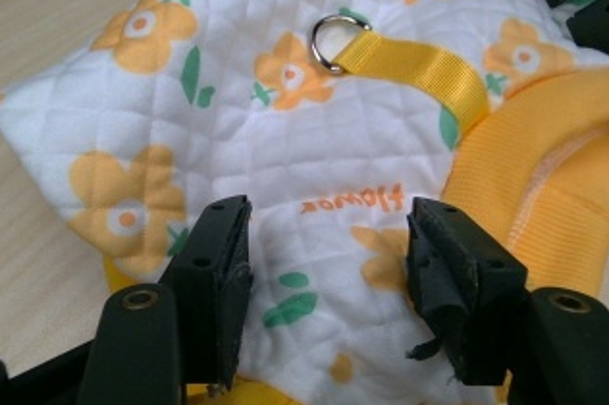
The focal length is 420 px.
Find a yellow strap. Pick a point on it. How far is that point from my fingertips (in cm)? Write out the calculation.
Where the fingertips would meet: pixel (332, 234), depth ≈ 11.2 cm
Yellow strap: pixel (419, 64), depth ≈ 12.3 cm
Forward = object depth − fingertip depth = 12.3 − 11.2 = 1.1 cm
Right of the fingertips ≈ 2.7 cm
Down from the fingertips ≈ -4.9 cm
Straight-line distance = √(forward² + right² + down²) = √(1.1² + 2.7² + (-4.9)²) = 5.7 cm
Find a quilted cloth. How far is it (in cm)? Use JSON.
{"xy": [191, 112], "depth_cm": 10.8}
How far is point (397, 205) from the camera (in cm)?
10.2
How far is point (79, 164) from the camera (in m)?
0.093
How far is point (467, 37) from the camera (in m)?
0.127
